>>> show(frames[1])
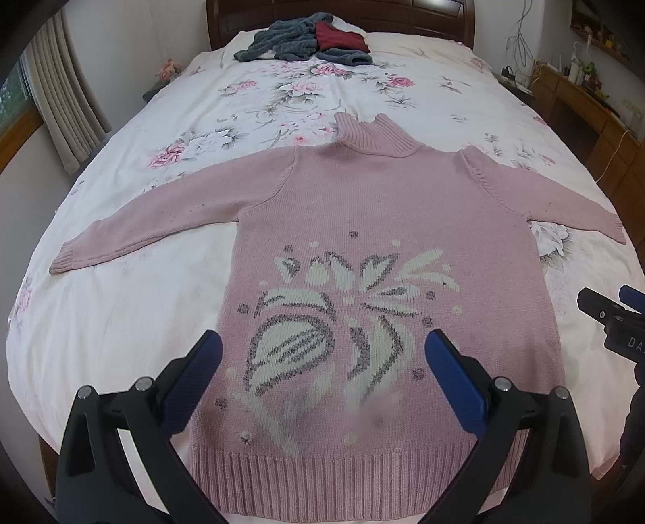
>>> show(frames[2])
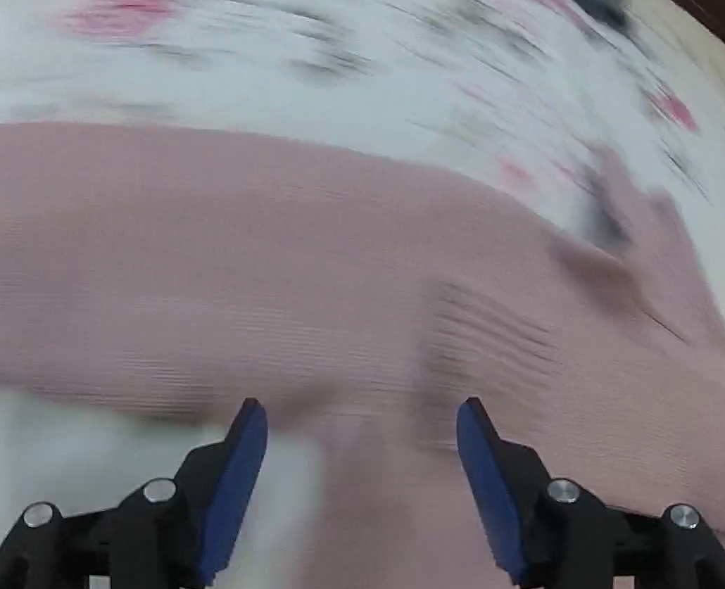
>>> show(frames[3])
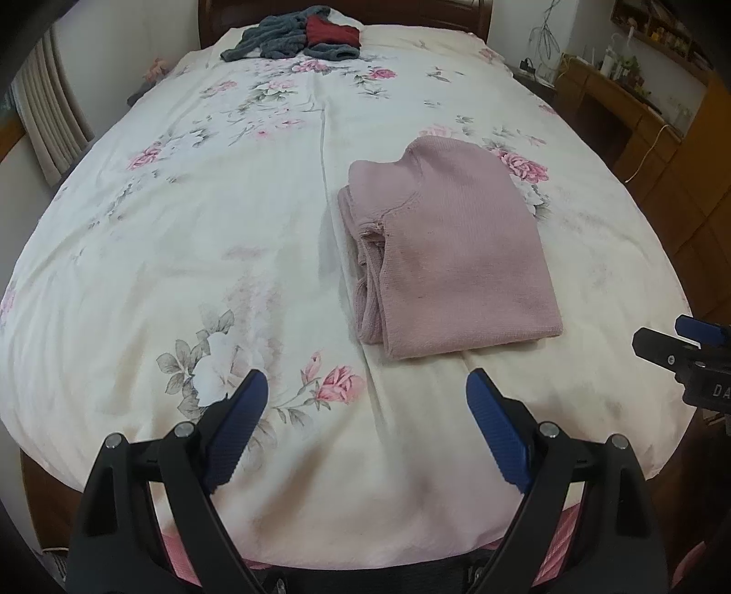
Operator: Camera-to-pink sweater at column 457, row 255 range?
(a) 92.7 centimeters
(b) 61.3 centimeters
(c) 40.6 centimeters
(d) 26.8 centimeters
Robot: (d)
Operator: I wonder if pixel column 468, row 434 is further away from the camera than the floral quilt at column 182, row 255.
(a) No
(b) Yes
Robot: (a)
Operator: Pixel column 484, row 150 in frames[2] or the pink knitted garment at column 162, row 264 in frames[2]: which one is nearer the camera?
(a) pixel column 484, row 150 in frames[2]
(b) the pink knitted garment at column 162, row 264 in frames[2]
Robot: (b)
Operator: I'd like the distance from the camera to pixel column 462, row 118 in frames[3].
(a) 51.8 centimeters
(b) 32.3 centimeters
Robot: (a)
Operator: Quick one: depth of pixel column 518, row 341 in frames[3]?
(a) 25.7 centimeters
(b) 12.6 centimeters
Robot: (a)
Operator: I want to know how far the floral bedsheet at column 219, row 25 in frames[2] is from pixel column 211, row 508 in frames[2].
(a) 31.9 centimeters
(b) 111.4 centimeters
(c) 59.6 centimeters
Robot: (a)
